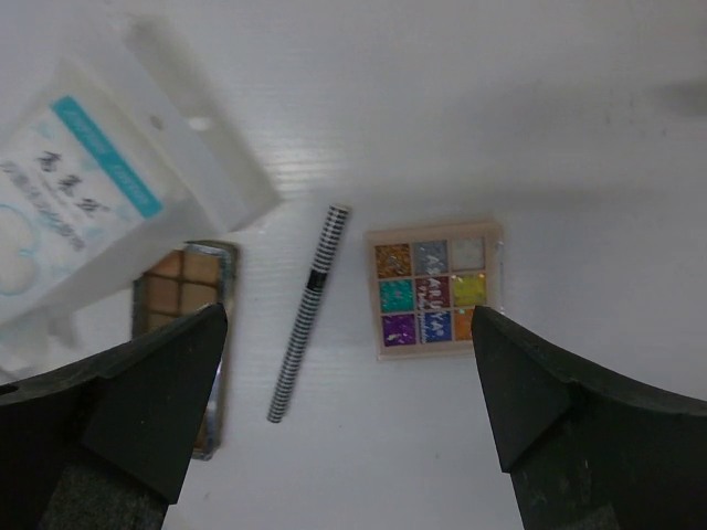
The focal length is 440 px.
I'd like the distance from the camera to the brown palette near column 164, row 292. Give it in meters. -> 0.23 m
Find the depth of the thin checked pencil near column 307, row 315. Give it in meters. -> 0.23 m
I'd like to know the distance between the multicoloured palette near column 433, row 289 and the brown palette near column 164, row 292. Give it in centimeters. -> 15 cm
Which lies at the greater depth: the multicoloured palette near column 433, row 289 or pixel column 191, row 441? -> The multicoloured palette near column 433, row 289
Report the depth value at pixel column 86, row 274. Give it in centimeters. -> 21 cm
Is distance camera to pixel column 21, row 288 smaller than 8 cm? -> No
